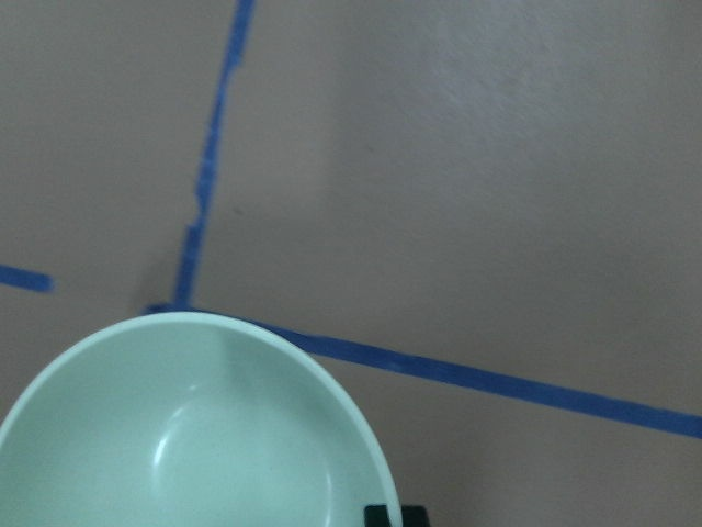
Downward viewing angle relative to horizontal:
82°
